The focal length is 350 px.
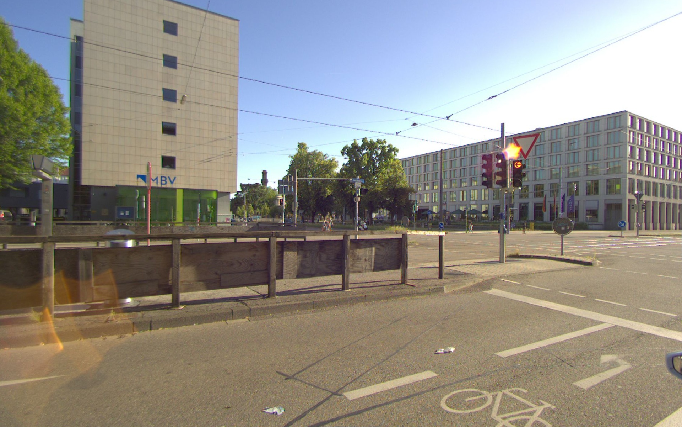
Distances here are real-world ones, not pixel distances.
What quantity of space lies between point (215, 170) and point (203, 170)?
52.4 inches

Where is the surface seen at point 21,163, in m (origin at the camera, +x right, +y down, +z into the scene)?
(-23.53, -3.67, 25.52)

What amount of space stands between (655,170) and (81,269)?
105 meters

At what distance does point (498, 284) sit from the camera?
767 centimetres

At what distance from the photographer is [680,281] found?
8.51 metres

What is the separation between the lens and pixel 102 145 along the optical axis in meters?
32.9

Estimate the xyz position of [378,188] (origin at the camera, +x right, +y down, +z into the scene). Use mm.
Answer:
(6314, -4782, 62879)

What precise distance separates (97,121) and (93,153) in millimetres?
2942

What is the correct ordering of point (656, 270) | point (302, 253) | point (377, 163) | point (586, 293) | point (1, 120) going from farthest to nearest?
1. point (377, 163)
2. point (1, 120)
3. point (656, 270)
4. point (586, 293)
5. point (302, 253)

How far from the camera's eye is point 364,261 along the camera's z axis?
6827mm

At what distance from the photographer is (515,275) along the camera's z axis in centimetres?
888

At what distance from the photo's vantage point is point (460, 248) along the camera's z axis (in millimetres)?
16301

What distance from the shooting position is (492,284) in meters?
7.72

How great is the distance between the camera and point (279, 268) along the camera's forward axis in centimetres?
588

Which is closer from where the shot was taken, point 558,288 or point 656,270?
point 558,288

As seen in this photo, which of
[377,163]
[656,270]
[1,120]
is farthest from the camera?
[377,163]

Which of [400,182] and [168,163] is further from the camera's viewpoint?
[400,182]

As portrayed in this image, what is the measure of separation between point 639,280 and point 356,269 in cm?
727

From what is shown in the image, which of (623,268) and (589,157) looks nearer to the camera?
(623,268)

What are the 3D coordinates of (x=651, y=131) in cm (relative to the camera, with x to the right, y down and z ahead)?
(6824, -1807, 7750)

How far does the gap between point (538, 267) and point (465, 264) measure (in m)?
2.18

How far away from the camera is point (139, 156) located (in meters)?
34.4

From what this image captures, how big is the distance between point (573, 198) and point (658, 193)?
20869 millimetres
